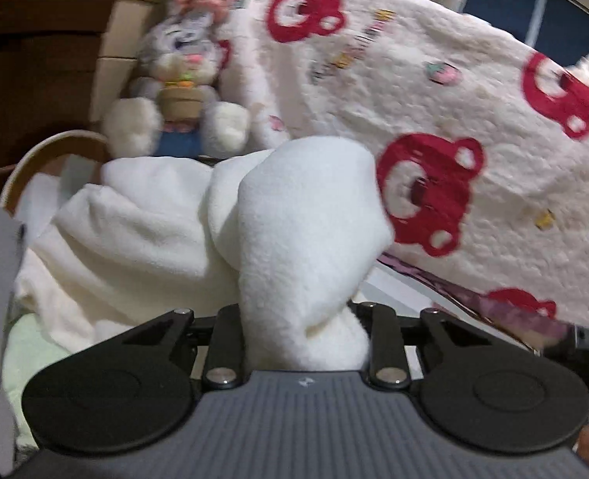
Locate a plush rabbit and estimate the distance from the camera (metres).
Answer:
(177, 81), 0.462 metres

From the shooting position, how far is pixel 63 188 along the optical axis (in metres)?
0.32

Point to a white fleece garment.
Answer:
(293,236)

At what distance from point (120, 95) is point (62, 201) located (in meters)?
0.34

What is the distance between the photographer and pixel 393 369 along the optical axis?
0.209ft

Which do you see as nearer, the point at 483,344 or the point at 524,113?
the point at 483,344

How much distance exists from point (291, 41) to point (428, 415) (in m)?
0.70

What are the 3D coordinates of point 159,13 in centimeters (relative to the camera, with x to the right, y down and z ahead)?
(-31.2, -50.3, 45.5)

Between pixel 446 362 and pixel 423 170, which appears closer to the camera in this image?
pixel 446 362

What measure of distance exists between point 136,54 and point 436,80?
0.62 meters

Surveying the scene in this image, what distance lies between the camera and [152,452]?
0.123 feet

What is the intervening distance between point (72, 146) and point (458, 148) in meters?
0.64

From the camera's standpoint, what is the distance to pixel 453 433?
4.0 cm

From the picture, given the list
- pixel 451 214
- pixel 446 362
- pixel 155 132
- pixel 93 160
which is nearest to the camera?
pixel 446 362

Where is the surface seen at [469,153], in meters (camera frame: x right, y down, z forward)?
(0.322, -0.155, 0.450)

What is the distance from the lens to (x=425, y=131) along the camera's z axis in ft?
1.58

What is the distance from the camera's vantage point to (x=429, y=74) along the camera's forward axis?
1.471 ft

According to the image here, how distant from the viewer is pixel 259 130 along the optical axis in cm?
59.9

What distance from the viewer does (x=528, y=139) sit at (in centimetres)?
38.6
